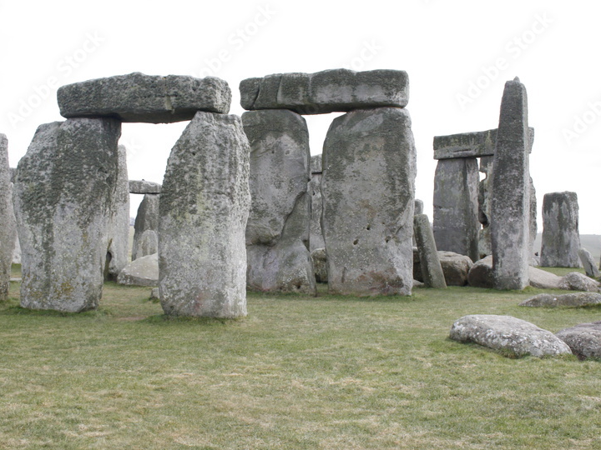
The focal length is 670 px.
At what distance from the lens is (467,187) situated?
1757 centimetres

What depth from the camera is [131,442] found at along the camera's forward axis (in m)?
3.74

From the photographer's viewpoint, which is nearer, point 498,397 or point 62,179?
point 498,397

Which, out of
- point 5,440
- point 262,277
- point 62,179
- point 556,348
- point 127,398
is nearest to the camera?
point 5,440

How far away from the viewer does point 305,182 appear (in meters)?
12.3

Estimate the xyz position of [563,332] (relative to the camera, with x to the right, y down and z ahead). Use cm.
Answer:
(240, 98, 623)

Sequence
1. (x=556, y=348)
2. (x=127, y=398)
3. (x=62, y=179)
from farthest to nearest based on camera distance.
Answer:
(x=62, y=179), (x=556, y=348), (x=127, y=398)

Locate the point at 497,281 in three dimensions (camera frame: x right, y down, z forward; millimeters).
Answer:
(3664, 1050, 12677)

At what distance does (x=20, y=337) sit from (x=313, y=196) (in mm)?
13506

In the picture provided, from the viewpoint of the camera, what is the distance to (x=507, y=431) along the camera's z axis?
3965 millimetres

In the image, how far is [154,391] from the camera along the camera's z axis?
15.7 feet

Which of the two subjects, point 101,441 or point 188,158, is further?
point 188,158

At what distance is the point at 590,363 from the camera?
551cm

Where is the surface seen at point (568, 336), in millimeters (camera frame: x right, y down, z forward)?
(2380, 989, 6057)

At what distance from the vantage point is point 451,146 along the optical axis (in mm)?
17850

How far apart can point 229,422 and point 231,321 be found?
12.1 feet

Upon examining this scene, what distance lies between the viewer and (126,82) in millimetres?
8195

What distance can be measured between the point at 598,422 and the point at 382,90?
8272 mm

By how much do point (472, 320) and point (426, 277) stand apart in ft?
22.2

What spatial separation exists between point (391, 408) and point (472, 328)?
2224 mm

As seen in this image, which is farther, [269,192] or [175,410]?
[269,192]

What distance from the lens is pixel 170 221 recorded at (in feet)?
25.4

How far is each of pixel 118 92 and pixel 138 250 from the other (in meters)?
10.2
